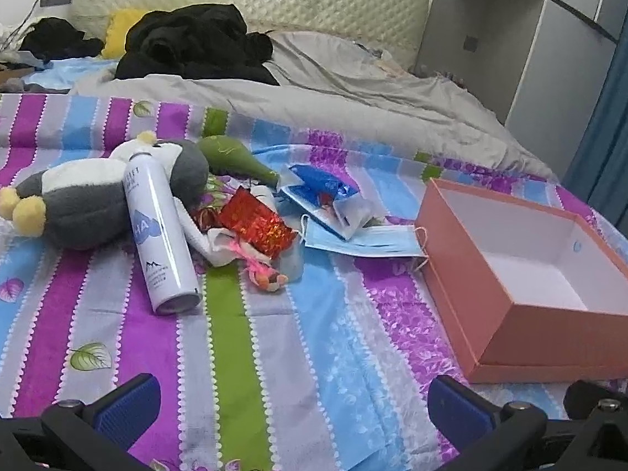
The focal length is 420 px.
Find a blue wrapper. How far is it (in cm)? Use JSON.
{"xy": [319, 187], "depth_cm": 63.2}
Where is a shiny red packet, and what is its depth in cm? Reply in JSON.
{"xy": [255, 223], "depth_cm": 56.2}
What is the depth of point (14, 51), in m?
1.27
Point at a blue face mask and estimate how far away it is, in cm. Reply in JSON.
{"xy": [368, 240], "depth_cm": 62.6}
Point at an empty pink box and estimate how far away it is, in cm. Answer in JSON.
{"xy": [567, 345], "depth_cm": 42.3}
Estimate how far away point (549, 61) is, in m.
1.71
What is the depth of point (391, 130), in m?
0.90
